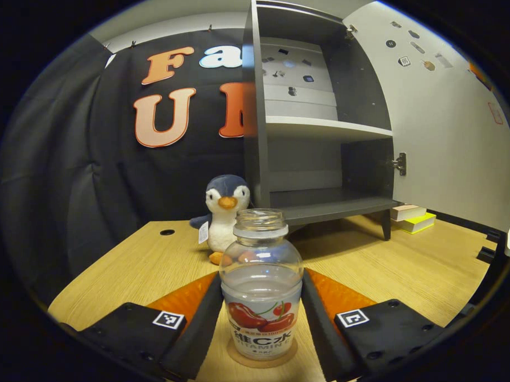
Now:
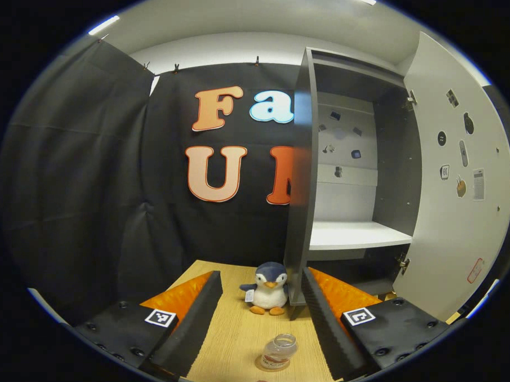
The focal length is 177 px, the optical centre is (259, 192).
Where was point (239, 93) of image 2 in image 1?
[190, 51]
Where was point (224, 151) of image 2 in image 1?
[172, 95]
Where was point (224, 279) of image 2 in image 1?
[178, 235]
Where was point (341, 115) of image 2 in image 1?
[289, 51]
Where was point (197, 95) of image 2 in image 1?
[149, 58]
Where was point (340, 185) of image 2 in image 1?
[296, 103]
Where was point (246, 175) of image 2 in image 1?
[195, 114]
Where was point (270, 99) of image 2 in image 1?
[220, 51]
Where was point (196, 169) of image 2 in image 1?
[143, 117]
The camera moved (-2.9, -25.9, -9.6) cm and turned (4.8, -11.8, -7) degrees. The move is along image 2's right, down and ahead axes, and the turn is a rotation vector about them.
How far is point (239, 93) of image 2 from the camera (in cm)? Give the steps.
Match in image 1: (190, 51)
Lens distortion: too large to triangulate
Estimated depth ≈ 85.1 cm
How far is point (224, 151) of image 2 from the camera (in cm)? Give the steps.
Match in image 1: (172, 95)
Lens distortion: too large to triangulate
Estimated depth ≈ 84.9 cm
